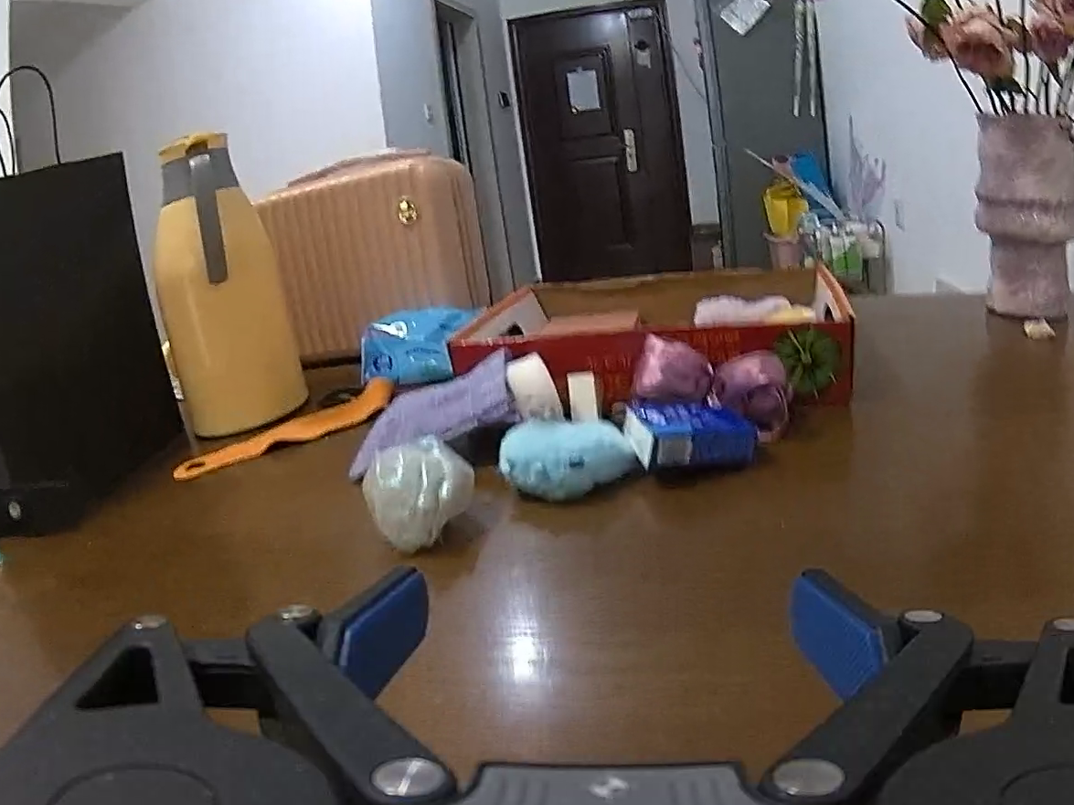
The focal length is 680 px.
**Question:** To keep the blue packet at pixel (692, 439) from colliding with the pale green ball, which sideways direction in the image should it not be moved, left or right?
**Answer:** left

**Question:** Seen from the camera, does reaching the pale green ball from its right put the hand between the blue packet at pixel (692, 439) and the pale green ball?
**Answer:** yes

